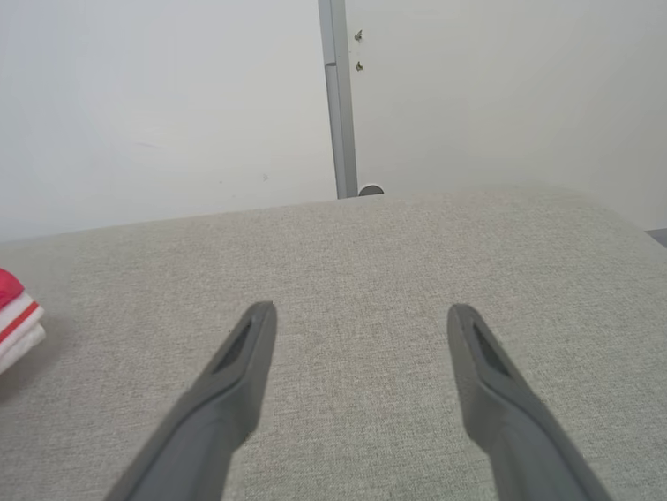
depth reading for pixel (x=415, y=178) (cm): 71.6
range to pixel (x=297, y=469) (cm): 19.8
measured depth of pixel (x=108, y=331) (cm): 28.0
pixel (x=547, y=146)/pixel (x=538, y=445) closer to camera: pixel (x=538, y=445)
